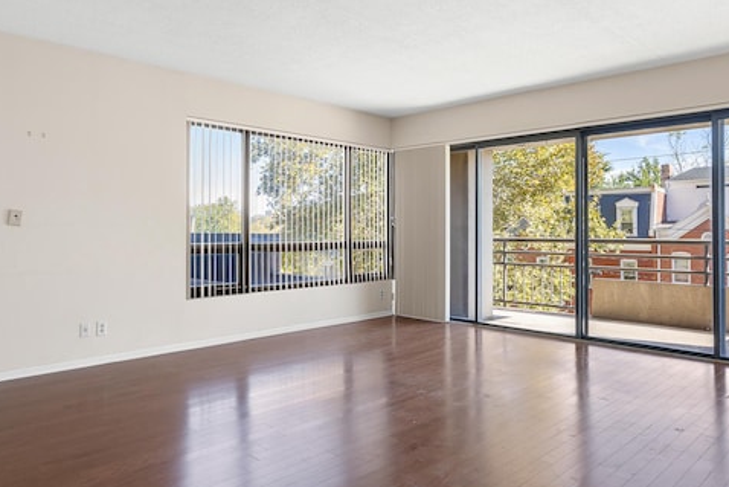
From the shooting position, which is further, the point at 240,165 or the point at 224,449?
the point at 240,165

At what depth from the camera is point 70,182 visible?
4.36 m

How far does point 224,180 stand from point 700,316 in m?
5.27

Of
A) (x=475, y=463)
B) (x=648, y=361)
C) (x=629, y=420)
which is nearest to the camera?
(x=475, y=463)

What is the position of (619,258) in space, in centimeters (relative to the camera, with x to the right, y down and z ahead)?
(288, 16, 607)

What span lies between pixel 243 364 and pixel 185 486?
2.22 metres

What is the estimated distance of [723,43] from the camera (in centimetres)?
456

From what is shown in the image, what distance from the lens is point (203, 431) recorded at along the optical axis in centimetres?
311

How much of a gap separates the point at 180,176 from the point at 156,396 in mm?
2296

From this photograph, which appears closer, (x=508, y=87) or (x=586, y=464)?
(x=586, y=464)

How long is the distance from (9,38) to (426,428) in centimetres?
438

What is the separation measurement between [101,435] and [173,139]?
301 centimetres

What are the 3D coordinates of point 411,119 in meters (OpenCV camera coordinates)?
(0.64, -1.73, 7.23)

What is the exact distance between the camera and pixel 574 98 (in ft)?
18.8

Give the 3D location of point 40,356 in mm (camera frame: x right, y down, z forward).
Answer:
(-2746, 954, 4235)

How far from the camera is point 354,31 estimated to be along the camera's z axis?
4.07 metres

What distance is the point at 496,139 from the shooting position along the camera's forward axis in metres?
6.47

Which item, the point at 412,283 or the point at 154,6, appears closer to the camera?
the point at 154,6

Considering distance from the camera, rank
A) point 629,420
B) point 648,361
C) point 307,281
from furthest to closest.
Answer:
point 307,281
point 648,361
point 629,420

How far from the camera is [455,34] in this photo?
418cm

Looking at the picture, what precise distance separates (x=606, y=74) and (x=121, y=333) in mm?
5434

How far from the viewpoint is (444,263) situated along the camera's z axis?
685 centimetres

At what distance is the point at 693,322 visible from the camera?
5853 millimetres
